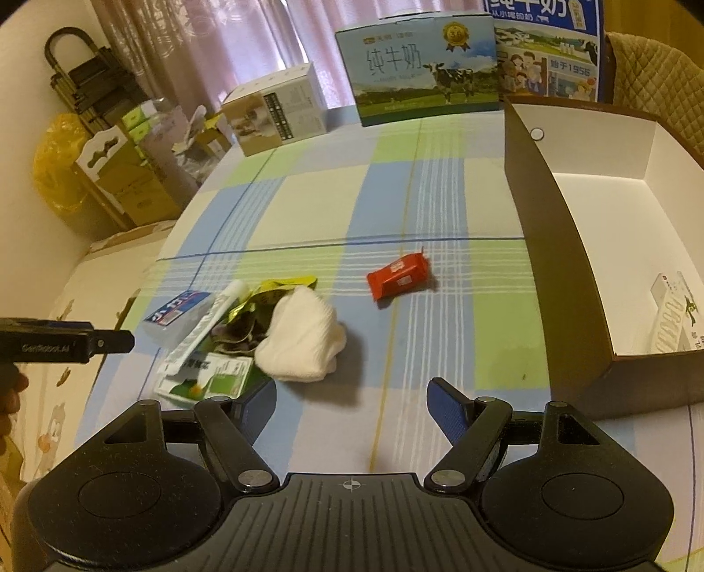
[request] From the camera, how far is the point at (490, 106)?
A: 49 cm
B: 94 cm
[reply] A
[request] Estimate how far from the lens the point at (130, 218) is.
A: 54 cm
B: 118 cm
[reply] B
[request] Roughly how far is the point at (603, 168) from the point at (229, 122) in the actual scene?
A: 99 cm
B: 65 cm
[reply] B
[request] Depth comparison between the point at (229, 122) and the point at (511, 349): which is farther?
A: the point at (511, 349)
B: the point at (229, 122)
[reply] B
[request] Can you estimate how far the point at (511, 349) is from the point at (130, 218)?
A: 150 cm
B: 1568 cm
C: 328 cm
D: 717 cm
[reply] A
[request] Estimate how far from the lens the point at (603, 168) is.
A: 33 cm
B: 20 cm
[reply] A
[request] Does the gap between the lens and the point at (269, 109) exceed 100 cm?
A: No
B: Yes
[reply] A
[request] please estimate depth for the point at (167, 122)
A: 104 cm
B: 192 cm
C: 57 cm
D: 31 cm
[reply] A
